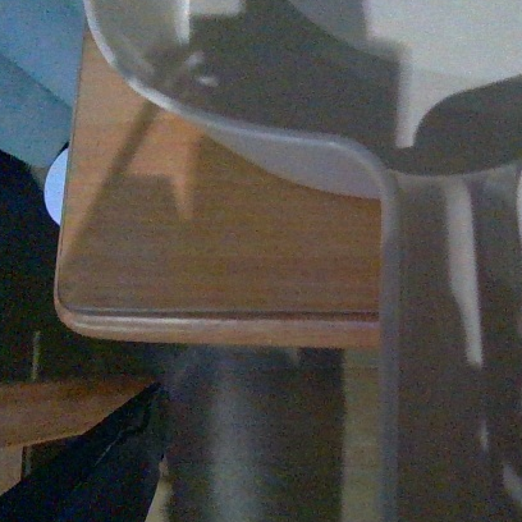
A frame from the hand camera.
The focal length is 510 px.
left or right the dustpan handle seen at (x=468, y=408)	Right
